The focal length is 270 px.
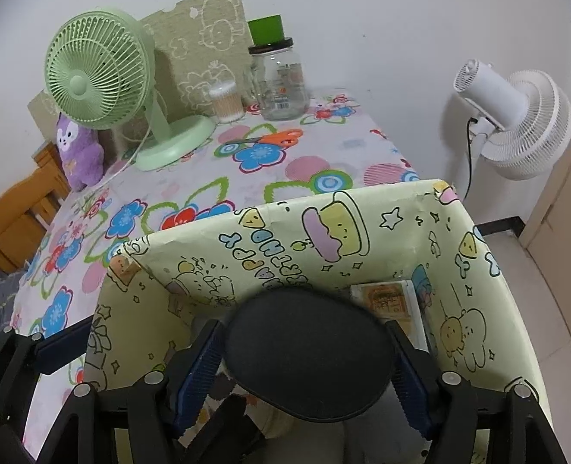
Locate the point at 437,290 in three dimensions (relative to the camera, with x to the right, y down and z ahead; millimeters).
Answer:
(84, 31, 127)

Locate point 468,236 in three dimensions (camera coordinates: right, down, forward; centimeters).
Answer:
(8.2, 0.0, 9.9)

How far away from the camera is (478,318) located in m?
0.089

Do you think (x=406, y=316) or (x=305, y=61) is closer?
(x=406, y=316)

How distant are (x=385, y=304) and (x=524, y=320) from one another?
42.84 inches

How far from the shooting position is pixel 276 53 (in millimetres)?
345

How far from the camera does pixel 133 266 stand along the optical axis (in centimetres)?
13.8

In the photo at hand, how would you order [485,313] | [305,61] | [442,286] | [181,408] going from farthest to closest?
[305,61] > [442,286] > [485,313] > [181,408]

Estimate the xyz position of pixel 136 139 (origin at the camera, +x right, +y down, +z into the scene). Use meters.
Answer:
(-0.361, -0.230, 0.547)

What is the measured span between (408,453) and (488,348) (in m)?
0.073

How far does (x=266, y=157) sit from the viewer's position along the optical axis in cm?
35.6

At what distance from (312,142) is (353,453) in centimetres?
35.4

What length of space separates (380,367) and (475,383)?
5.9 cm

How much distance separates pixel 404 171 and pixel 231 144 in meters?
0.266

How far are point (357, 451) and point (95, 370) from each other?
0.473 feet

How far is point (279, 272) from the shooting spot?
15.8 cm

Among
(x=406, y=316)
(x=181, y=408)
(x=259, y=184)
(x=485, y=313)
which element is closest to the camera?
(x=181, y=408)

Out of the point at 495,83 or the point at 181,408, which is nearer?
the point at 181,408

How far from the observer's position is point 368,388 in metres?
0.078

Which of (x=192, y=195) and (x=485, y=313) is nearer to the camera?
(x=485, y=313)

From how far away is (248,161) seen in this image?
1.177ft

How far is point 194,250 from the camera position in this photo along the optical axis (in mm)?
141

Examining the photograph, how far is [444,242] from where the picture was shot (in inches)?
4.69
